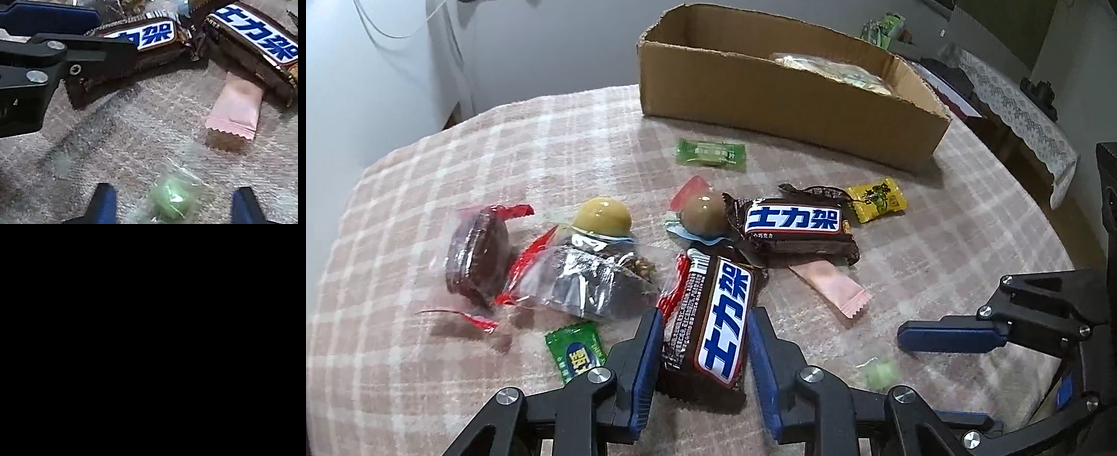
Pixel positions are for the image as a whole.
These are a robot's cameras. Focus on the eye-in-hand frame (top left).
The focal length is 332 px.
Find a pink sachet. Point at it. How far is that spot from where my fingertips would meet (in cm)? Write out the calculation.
Where the fingertips would meet: at (173, 201), depth ≈ 12.9 cm
Pink sachet: at (234, 105), depth ≈ 15.2 cm
Forward = object depth - fingertip depth = 15.2 - 12.9 = 2.3 cm
Right of the fingertips ≈ 2.9 cm
Down from the fingertips ≈ -3.8 cm
Straight-line distance = sqrt(forward^2 + right^2 + down^2) = sqrt(2.3^2 + 2.9^2 + (-3.8)^2) = 5.3 cm
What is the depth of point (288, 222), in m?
0.12
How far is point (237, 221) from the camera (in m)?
0.11
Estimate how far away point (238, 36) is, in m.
0.16
